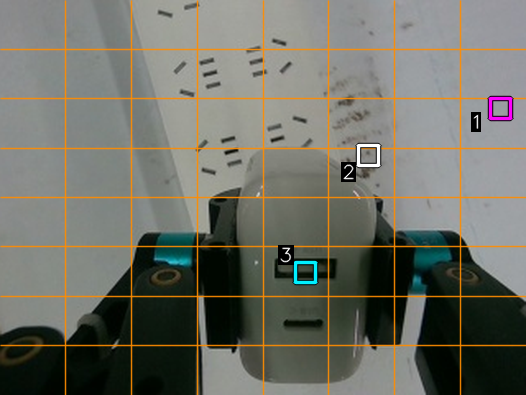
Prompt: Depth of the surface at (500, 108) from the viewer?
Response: 9.1 inches

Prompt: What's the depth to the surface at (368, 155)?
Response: 8.8 inches

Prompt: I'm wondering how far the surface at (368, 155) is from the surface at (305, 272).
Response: 6.3 inches

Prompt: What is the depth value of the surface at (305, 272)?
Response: 3.2 inches

